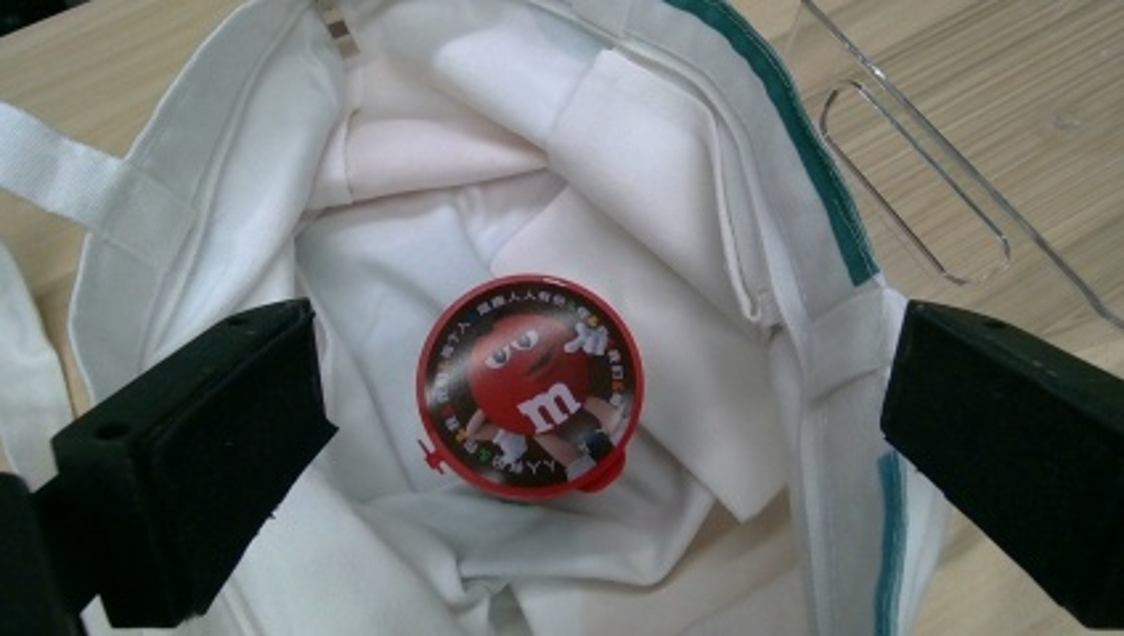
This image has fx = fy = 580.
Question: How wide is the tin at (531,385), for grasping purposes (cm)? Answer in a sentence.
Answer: A gripper closing on the tin at (531,385) needs an opening of about 6.3 centimeters.

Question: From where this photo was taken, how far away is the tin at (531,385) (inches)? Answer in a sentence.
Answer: From where the picture was taken, the tin at (531,385) is about 6.3 inches away.

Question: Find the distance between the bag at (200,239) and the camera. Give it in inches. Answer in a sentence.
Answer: Relative to the camera, the bag at (200,239) sits at a depth of 8.0 inches.

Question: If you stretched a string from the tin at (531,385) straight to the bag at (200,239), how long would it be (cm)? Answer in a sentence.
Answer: The 3D distance between the tin at (531,385) and the bag at (200,239) comes to 13.6 centimeters.

